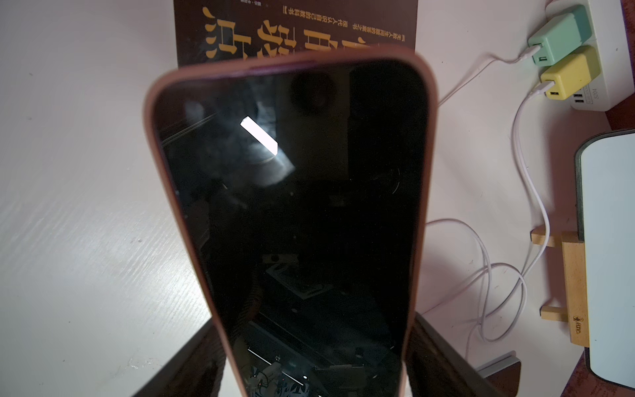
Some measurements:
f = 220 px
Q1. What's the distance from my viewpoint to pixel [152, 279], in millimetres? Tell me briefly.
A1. The camera is separated from pixel [152, 279] by 184 mm.

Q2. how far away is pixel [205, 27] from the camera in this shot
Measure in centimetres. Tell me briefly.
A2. The distance from the camera to pixel [205, 27] is 16.1 cm.

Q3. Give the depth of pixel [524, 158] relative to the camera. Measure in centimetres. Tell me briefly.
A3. From where the picture was taken, pixel [524, 158] is about 32.7 cm away.

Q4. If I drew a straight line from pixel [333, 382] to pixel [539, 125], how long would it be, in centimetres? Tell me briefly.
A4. In the real scene, pixel [333, 382] and pixel [539, 125] are separated by 43.2 cm, point to point.

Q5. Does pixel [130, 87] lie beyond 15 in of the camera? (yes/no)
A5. no

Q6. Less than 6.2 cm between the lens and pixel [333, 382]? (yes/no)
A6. no

